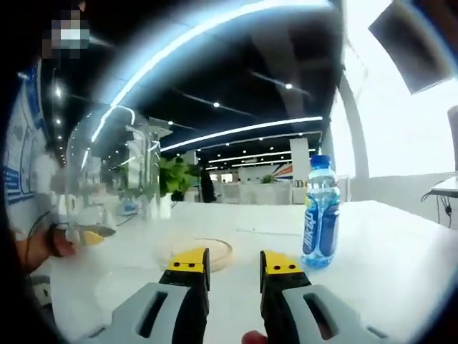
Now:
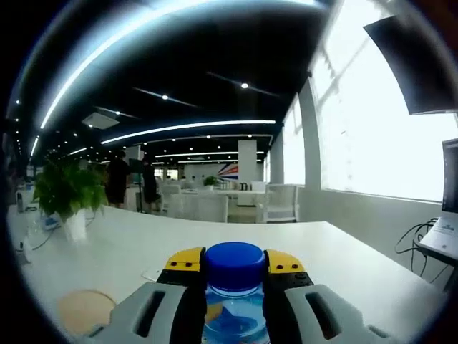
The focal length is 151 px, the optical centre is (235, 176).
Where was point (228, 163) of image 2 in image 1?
[281, 163]
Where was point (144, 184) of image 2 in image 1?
[202, 188]
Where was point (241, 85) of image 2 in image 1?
[285, 86]
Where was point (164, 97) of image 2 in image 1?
[216, 104]
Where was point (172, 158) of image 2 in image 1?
[226, 162]
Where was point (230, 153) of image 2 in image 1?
[282, 153]
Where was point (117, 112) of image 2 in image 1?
[170, 123]
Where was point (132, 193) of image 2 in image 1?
[191, 195]
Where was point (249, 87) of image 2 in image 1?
[293, 88]
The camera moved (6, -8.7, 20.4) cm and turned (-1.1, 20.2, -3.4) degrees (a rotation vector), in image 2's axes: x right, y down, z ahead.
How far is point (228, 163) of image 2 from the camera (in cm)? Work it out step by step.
In image 1: (281, 163)
Lens distortion: small
With the camera's turn undone = (281, 163) rotated by (1.1, -20.2, 3.4) degrees = (227, 162)
Parallax in x = 227 − 228 = -1 px, too small to triangulate
Depth by eye ≈ 474.4 cm
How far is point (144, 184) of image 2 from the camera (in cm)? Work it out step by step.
In image 1: (202, 188)
Lens distortion: too large to triangulate
Depth by eye ≈ 376.4 cm
